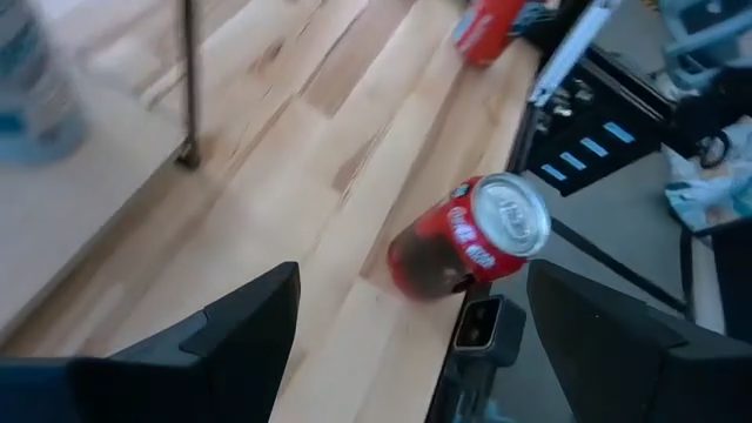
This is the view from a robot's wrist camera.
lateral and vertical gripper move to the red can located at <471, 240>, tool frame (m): right: 0.044, down: 0.036
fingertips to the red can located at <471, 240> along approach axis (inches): 4.3
